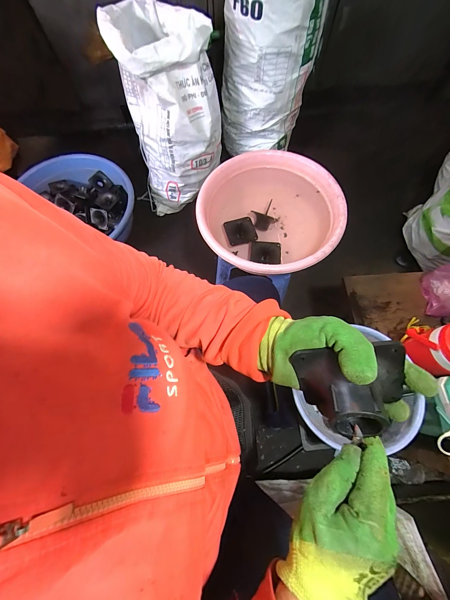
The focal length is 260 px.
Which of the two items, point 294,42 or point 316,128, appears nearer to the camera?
point 294,42

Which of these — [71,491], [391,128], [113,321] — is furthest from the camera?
[391,128]

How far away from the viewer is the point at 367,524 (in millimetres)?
189

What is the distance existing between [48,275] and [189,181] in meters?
1.285

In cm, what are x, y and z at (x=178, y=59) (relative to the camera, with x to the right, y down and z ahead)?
(-17.2, -88.1, 94.7)

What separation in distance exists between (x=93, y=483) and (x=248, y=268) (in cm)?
61.2

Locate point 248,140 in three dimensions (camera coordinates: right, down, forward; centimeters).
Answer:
(12.2, -84.5, 136.9)

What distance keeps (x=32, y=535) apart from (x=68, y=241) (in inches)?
6.49

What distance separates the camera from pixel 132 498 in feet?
0.550

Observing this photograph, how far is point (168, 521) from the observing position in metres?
0.183

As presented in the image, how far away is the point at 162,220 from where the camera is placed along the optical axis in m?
1.485

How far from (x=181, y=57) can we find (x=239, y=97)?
1.258 ft

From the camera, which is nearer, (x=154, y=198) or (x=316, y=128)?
(x=154, y=198)

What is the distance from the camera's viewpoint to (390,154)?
5.107 feet

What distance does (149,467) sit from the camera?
18.3 centimetres

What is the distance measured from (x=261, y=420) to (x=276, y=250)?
0.676 m

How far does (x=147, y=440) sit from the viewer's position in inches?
7.37

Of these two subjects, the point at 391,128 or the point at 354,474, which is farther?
the point at 391,128

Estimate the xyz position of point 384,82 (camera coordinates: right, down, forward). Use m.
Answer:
(0.892, -1.220, 1.447)

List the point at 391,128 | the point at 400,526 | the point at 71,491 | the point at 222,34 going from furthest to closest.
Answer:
the point at 391,128 > the point at 222,34 > the point at 400,526 > the point at 71,491

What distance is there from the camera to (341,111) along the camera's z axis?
1.559 meters

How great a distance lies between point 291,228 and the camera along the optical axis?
867 mm

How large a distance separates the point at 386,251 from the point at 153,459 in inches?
59.78
